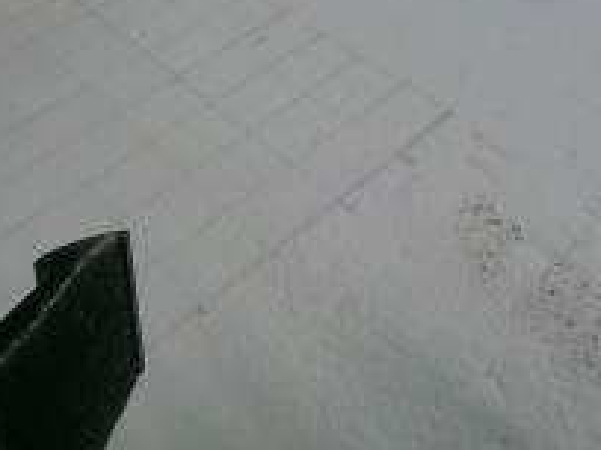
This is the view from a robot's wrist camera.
the brown speck stain @ (531,276) camera depth ... 15.6 cm
the point at (374,187) depth ... 18.0 cm
the point at (63,276) vs the point at (578,259) nearer ... the point at (63,276)
the point at (155,445)-to-point at (116,140) depth gap ... 6.3 cm
viewer distance to the point at (552,297) ... 15.2 cm
